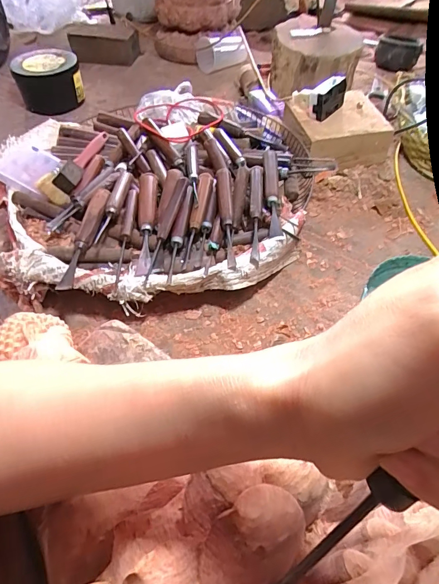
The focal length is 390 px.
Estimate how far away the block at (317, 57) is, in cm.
87.9
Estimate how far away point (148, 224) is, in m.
0.53
